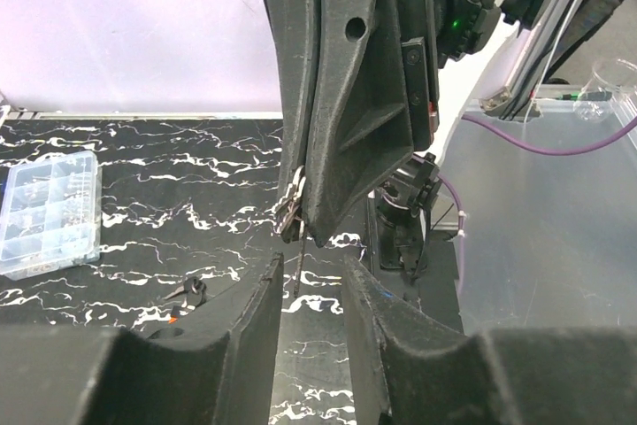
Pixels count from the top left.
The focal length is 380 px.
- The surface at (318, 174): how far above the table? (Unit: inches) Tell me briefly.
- Relative to the table, the height of the surface at (318, 174) is 16.3 in.
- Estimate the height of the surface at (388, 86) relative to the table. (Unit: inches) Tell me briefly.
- The surface at (388, 86) is 16.2 in above the table.
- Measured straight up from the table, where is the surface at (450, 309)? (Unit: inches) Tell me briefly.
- Relative to the table, the height of the surface at (450, 309) is 0.0 in.
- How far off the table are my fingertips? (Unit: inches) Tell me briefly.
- The fingertips are 15.2 in off the table.
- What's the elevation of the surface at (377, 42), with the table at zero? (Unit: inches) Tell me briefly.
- Measured up from the table, the surface at (377, 42) is at 16.8 in.
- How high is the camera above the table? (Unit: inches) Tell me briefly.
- The camera is 20.5 in above the table.
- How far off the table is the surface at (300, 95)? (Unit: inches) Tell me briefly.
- Measured up from the table, the surface at (300, 95) is at 16.7 in.
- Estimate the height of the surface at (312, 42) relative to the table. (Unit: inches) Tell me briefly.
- Measured up from the table, the surface at (312, 42) is at 17.1 in.
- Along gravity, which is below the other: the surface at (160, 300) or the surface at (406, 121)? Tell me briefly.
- The one that's lower is the surface at (160, 300).
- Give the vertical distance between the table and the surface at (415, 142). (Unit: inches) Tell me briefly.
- The surface at (415, 142) is 15.2 in above the table.
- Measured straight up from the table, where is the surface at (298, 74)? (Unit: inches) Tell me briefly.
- The surface at (298, 74) is 16.8 in above the table.
